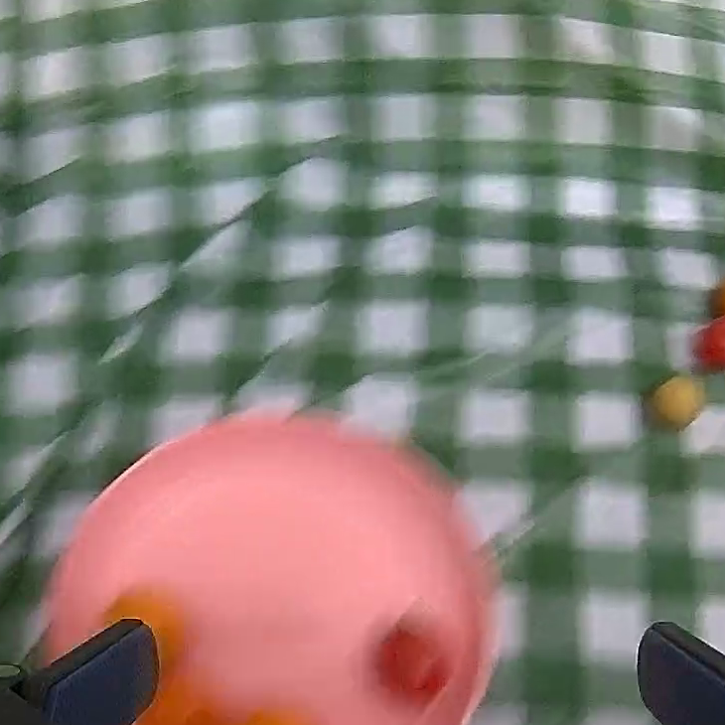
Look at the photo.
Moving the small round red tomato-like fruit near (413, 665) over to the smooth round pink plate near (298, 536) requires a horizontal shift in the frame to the left.
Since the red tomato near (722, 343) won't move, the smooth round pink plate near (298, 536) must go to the right in the image to meet it.
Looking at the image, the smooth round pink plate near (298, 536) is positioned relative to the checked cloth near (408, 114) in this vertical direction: down.
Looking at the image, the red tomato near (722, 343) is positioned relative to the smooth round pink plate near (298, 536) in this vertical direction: up.
